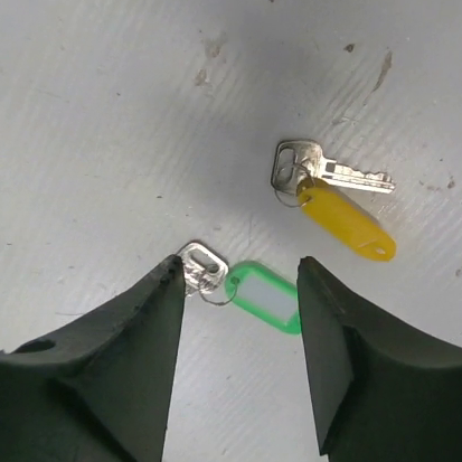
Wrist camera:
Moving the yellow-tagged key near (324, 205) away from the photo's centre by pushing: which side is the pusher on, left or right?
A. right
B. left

B

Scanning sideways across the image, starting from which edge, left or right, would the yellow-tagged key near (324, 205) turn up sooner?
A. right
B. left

A

